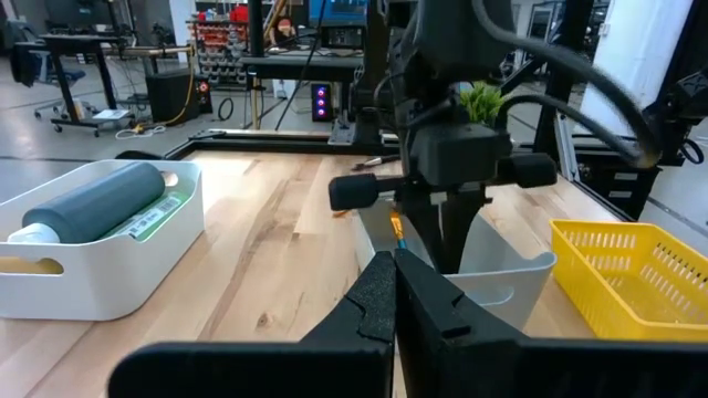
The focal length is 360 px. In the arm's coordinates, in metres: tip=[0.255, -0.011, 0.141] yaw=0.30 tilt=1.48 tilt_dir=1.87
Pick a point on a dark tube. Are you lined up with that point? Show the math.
Dark tube: at (101, 201)
Going straight down, the gripper lands: below the picture
Error right in the picture ≈ -0.258 m
Error up in the picture ≈ 0.220 m
Picture right, in the arm's axes = (cos(yaw), sin(yaw)) = (cos(0.30), sin(0.30)) = (0.955, 0.296)
Picture up, in the arm's axes = (-sin(yaw), cos(yaw)) = (-0.296, 0.955)
Move = error right × picture right + error up × picture up = -0.258 × (0.955, 0.296) + 0.220 × (-0.296, 0.955) = (-0.312, 0.134) m
Goal = tip + move = (0.255, -0.011) + (-0.312, 0.134) = (-0.057, 0.123) m
Distance to move = √((-0.312)² + 0.134²) = 0.340 m
Lined up (within 0.02 m)? 0.340 ≥ 0.02, so no
